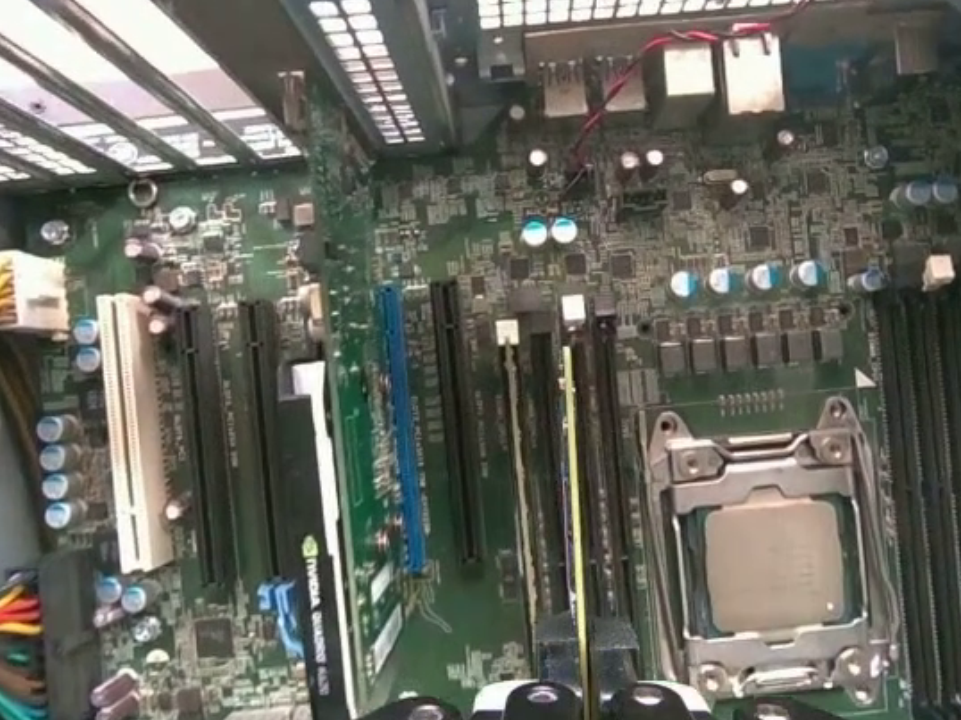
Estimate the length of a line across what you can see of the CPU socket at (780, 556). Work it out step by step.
True size: about 7.6 cm
Opposite edges: (652, 568), (887, 547)
Apparent size = sqrt((887 - 652)^2 + (568 - 547)^2) = 236 px
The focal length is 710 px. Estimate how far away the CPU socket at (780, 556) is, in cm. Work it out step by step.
Depth = focal length * true size / apparent size = 710 * 7.6 / 236 = 22.9 cm
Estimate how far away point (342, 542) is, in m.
0.161
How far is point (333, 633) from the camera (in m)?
0.161
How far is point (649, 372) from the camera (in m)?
0.231
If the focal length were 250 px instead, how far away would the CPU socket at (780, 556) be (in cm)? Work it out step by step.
Depth = focal length * true size / apparent size = 250 * 7.6 / 236 = 8.1 cm
